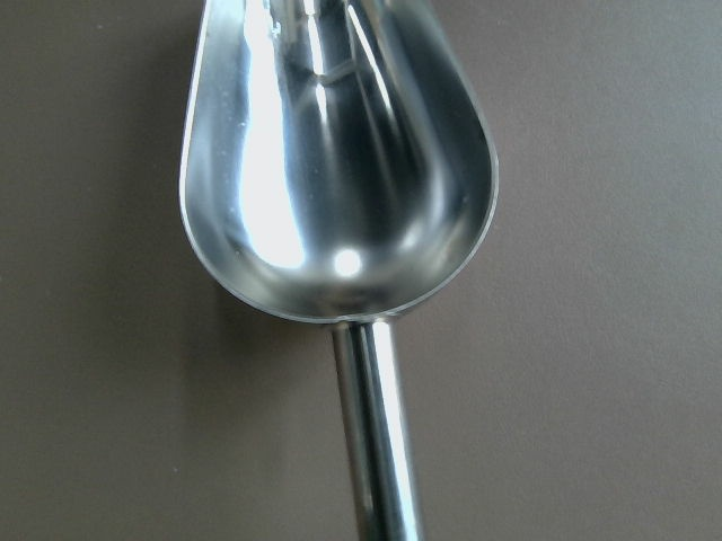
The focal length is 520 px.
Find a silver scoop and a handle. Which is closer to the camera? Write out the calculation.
Silver scoop: pixel (340, 163), depth ≈ 18.5 cm
Handle: pixel (387, 510), depth ≈ 15.9 cm
Depths: 15.9 < 18.5
Closer to the camera: handle
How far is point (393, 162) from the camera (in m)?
0.183
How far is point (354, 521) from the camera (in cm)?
18.7
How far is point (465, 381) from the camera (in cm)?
19.3
